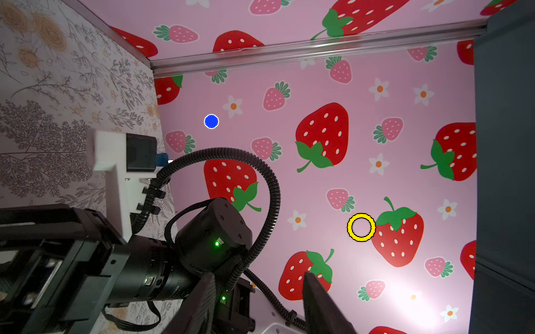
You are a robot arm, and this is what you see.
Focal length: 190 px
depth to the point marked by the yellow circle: 60.4 cm.
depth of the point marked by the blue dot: 58.0 cm.
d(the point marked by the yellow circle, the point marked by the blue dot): 57.3 cm.
